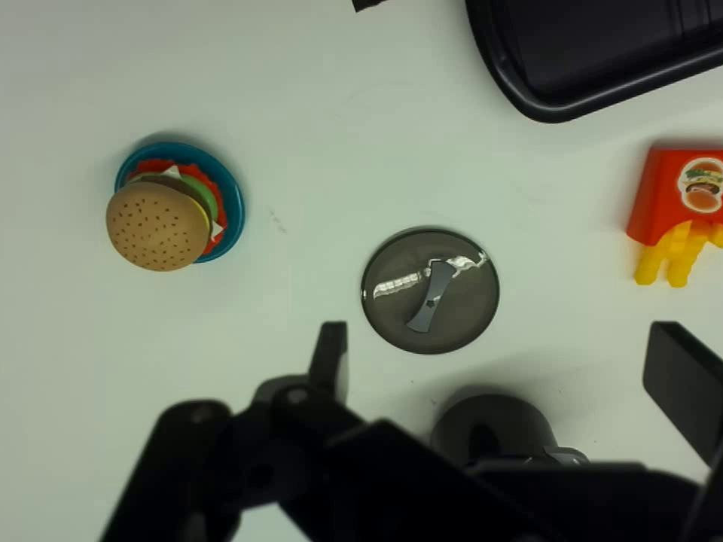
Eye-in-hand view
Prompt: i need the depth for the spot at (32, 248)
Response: 46.8 centimetres.

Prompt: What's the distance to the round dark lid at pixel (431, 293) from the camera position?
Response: 44.1 centimetres.

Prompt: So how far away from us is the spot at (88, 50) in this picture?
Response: 40.2 centimetres.

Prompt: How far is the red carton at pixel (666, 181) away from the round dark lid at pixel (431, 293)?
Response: 18.7 centimetres.

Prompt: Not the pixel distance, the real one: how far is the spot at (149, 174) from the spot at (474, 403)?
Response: 31.8 centimetres.

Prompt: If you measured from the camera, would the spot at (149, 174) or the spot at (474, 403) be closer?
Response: The spot at (149, 174).

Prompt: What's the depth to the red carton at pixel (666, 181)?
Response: 37.7 centimetres.

